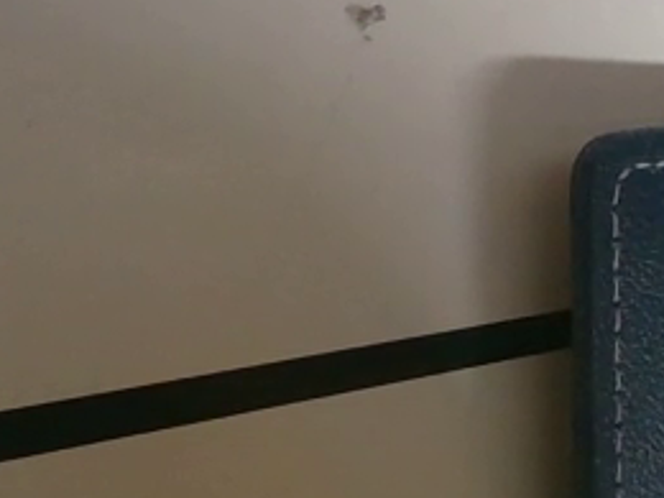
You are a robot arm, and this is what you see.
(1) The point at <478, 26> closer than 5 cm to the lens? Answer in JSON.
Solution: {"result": false}
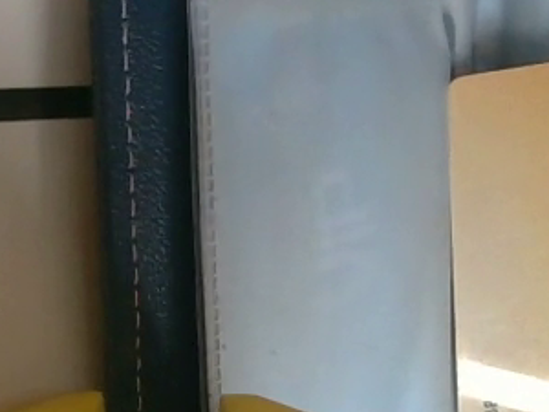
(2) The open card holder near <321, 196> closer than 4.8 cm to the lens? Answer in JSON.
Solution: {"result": false}
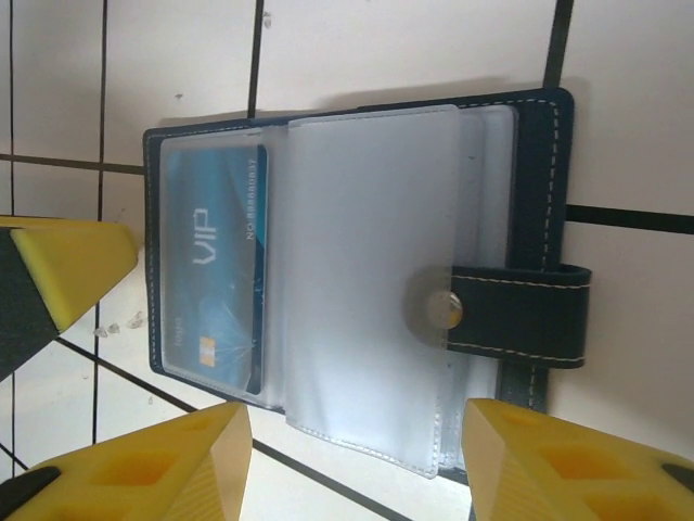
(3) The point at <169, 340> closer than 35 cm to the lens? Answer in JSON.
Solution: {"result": true}
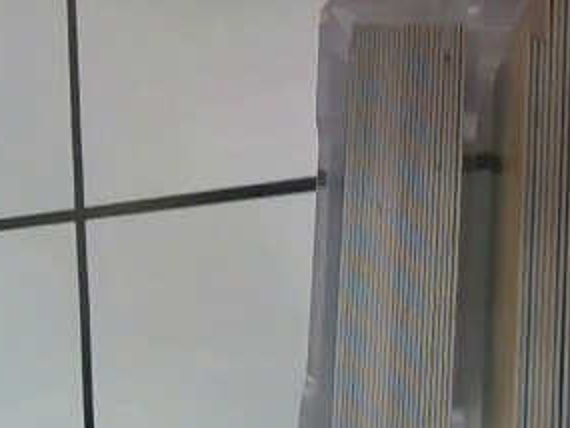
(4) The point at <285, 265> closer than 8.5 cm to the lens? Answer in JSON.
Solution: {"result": false}
